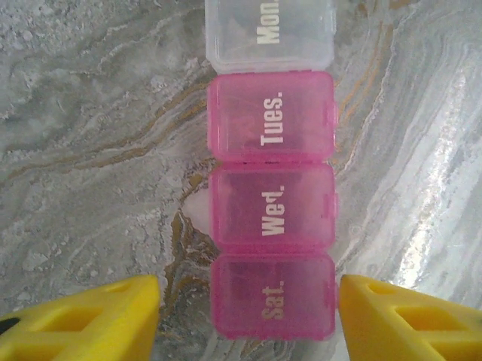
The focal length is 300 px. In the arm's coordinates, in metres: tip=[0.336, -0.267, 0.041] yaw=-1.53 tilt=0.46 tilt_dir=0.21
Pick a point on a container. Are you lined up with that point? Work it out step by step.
Container: at (271, 210)
Spot straight below the gripper: (248, 292)
Gap right in the image ≈ 0.007 m
Gap up in the image ≈ 0.026 m
Image right, in the arm's axes = (cos(yaw), sin(yaw)) = (cos(-1.53), sin(-1.53)) = (0.041, -0.999)
Image up, in the arm's axes = (-sin(yaw), cos(yaw)) = (0.999, 0.041)
Move = gap right * image right + gap up * image up = 0.007 * (0.041, -0.999) + 0.026 * (0.999, 0.041) = (0.026, -0.006) m
Goal = tip + move = (0.336, -0.267) + (0.026, -0.006) = (0.362, -0.273) m
Distance to move = sqrt(0.026^2 + (-0.006)^2) = 0.027 m
Lined up (within 0.02 m)? 0.027 >= 0.02, so no
